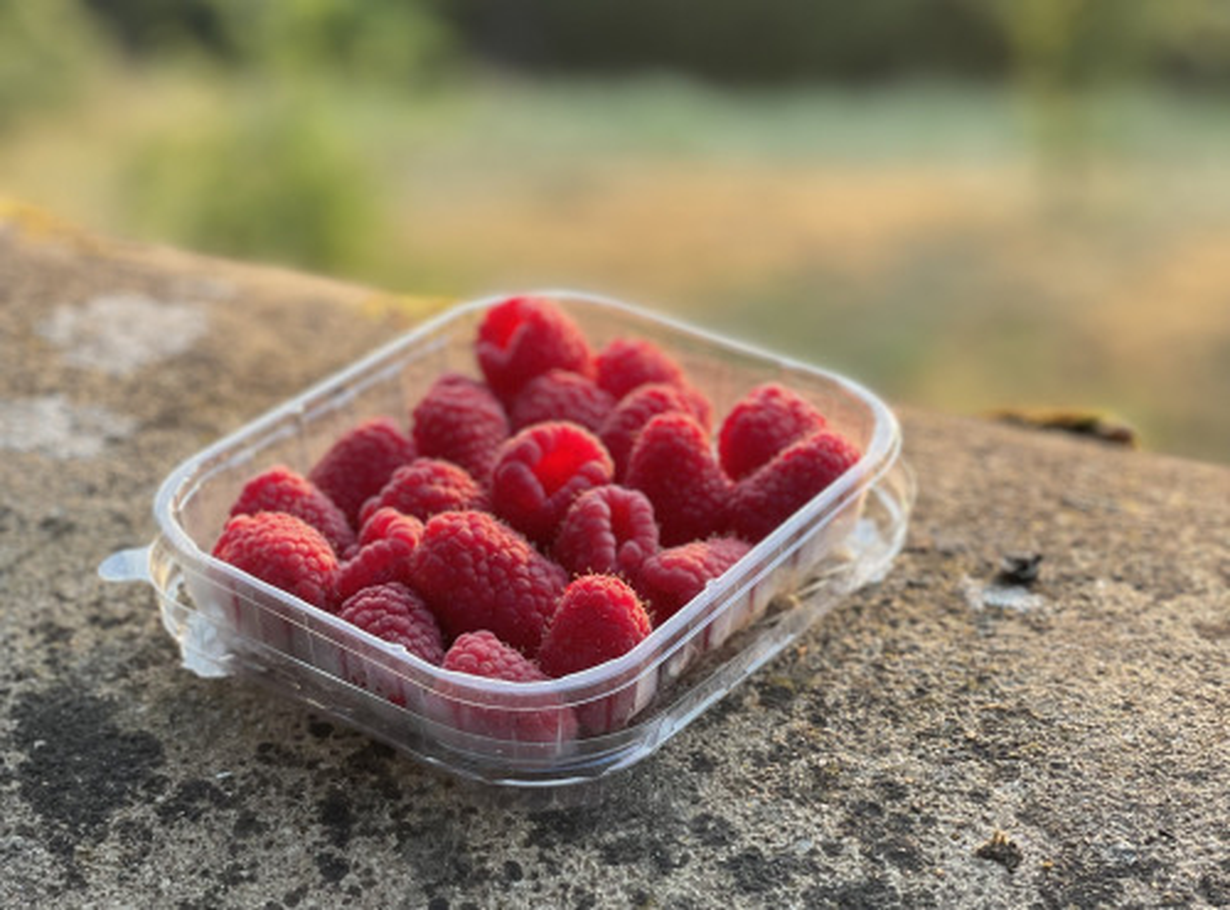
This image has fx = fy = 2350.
object length the pile of raspberries	12.9 cm.
the container rim depth (from camera)	43.6 cm.
the container rim measured length	13.6 cm.
the raspberry at column 485, row 579 depth (from camera)	44.1 cm.
3D dist the raspberry at column 485, row 579 to the container rim at column 677, row 621	3.7 cm.
